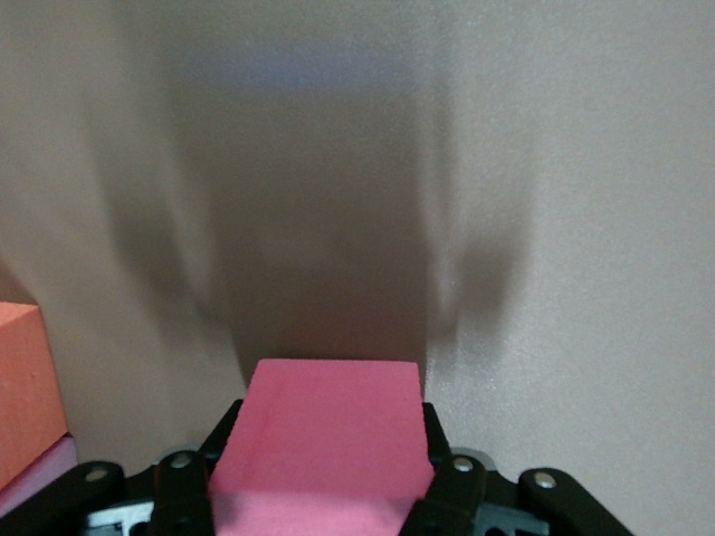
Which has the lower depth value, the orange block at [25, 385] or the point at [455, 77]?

the point at [455, 77]

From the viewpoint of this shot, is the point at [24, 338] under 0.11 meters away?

no

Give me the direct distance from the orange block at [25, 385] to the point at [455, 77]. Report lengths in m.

0.194 meters

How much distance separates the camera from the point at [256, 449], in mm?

119 millimeters

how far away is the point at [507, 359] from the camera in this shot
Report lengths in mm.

154 millimeters

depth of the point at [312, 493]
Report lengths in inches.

4.2 inches

